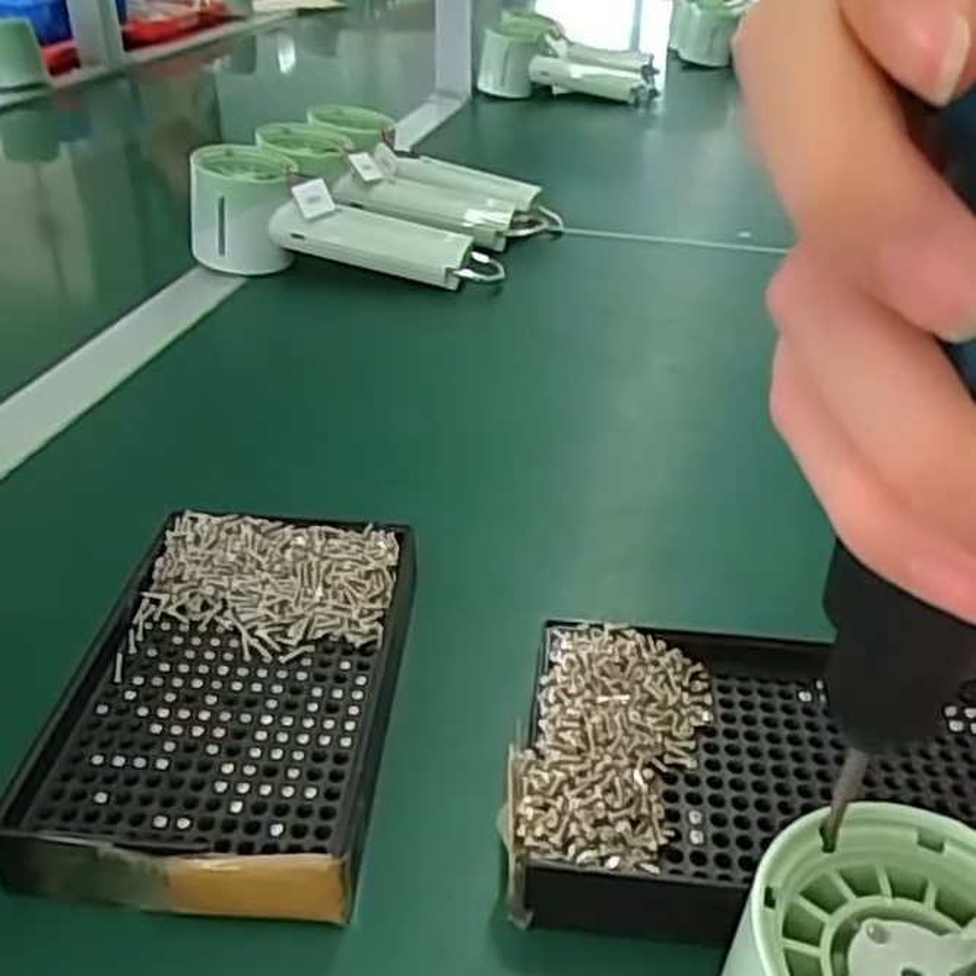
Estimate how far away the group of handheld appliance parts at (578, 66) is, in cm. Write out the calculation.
Edge pixels: (480, 54), (654, 64)
Physical size ~ 19.5 cm
Apparent size = sqrt((654 - 480)**2 + (64 - 54)**2) = 174 px
Focal length ~ 950 px
Depth = focal length * physical size / apparent size = 950 * 19.5 / 174 = 106.5 cm
